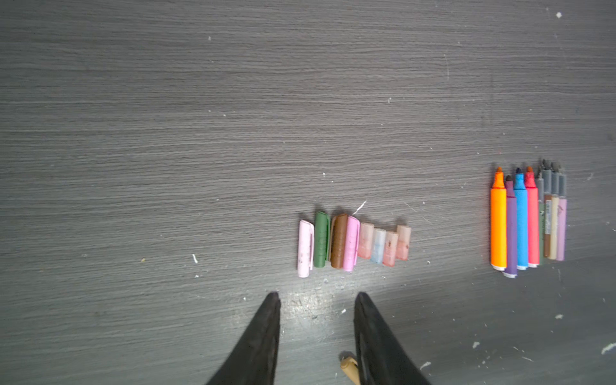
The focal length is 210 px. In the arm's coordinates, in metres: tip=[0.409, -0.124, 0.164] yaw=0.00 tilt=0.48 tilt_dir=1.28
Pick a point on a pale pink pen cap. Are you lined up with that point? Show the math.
Pale pink pen cap: pixel (306, 227)
Where the gripper would land: (293, 231)
Error right in the picture ≈ 0.013 m
Error up in the picture ≈ 0.006 m
Picture right, in the arm's axes = (cos(yaw), sin(yaw)) = (cos(0.00), sin(0.00)) = (1.000, 0.000)
Picture up, in the arm's axes = (-sin(yaw), cos(yaw)) = (0.000, 1.000)
Move = error right × picture right + error up × picture up = 0.013 × (1.000, 0.000) + 0.006 × (0.000, 1.000) = (0.013, 0.006) m
Target = tip + move = (0.409, -0.124) + (0.013, 0.006) = (0.422, -0.118) m
Length of the move = √(0.013² + 0.006²) = 0.014 m
Lined up (within 0.02 m)? 0.014 < 0.02, so yes
